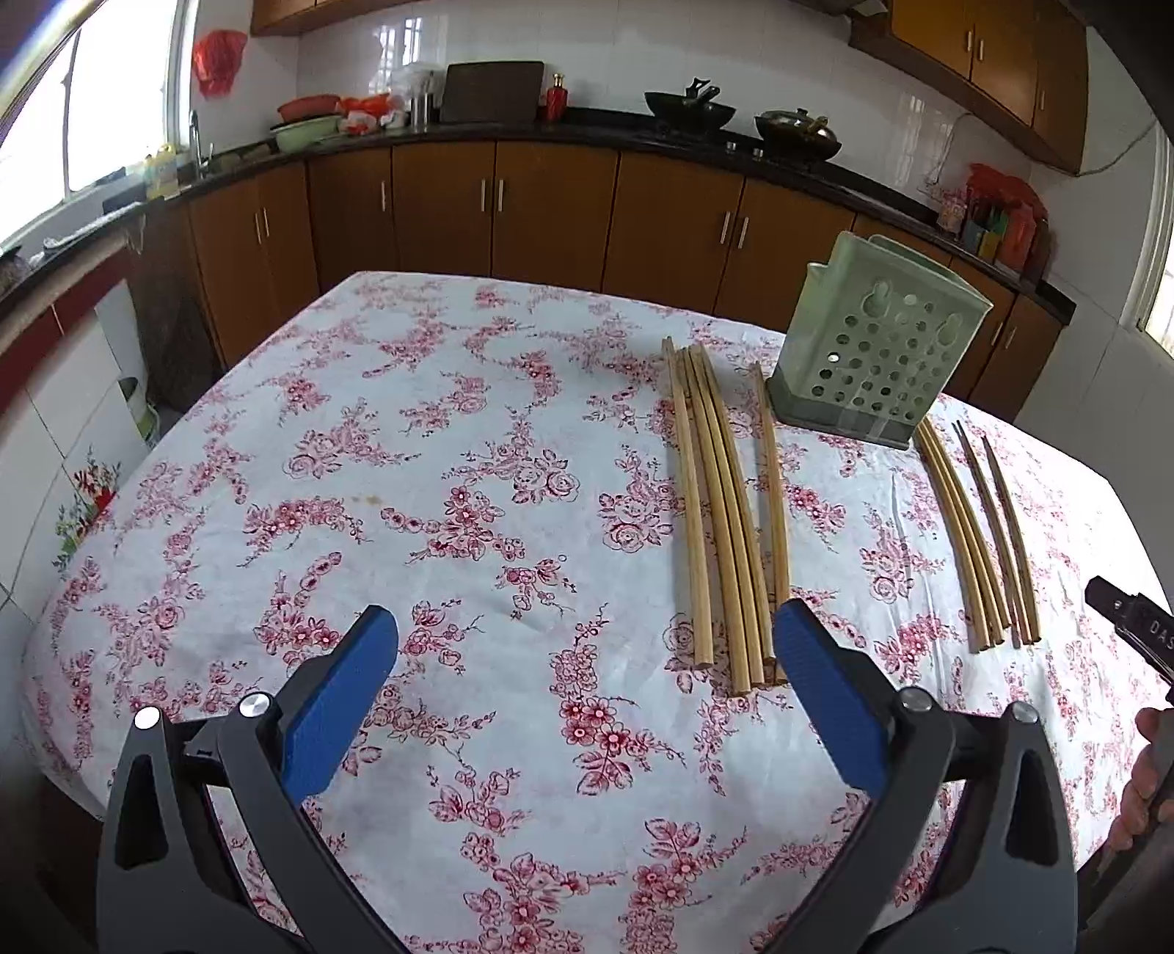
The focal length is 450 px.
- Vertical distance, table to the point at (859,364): 5.7 centimetres
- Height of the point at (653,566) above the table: 0.0 centimetres
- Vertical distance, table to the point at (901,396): 4.2 centimetres
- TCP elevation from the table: 4.8 centimetres
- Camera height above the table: 16.5 centimetres
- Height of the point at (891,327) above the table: 9.1 centimetres
